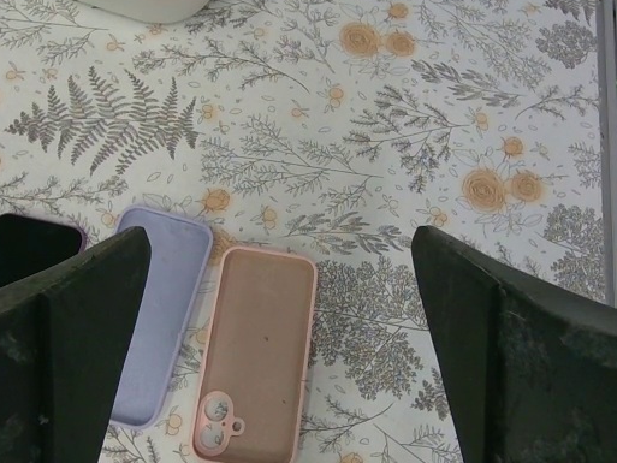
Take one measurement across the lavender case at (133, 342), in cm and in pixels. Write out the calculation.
Physical span ~ 15.1 cm
Edge pixels: (112, 419), (170, 214)
Span in the image = sqrt((170 - 112)**2 + (419 - 214)**2) = 213 px
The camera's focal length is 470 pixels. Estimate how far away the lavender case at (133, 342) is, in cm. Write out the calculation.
Depth = focal length * physical span / span in the image = 470 * 15.1 / 213 = 33.3 cm
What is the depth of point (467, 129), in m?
0.434
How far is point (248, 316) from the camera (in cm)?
35.7
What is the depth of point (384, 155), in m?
0.416
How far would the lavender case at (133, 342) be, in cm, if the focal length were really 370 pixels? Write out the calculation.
Depth = focal length * physical span / span in the image = 370 * 15.1 / 213 = 26.2 cm
